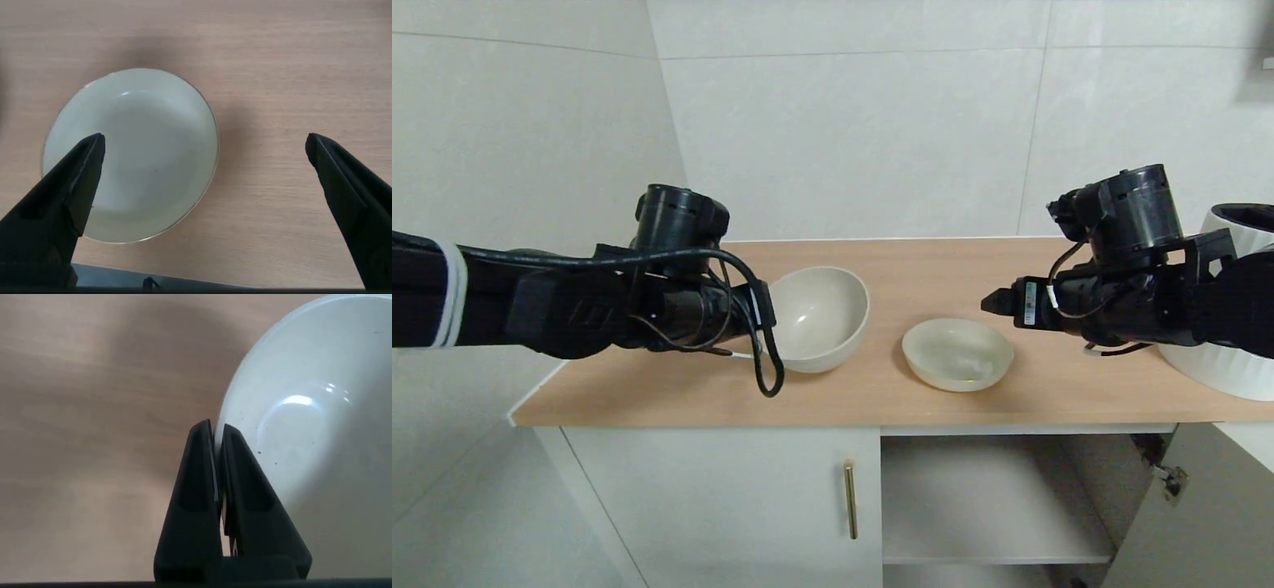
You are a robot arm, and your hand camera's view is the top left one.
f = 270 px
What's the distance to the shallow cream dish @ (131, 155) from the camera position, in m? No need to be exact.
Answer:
About 0.23m.
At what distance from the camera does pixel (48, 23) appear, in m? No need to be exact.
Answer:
About 0.30m.
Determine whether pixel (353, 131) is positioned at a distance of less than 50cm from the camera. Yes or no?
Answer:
Yes.
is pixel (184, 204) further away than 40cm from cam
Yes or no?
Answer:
No.
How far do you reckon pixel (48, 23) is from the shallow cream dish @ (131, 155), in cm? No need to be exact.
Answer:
About 20cm.
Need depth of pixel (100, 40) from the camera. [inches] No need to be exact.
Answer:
About 11in.
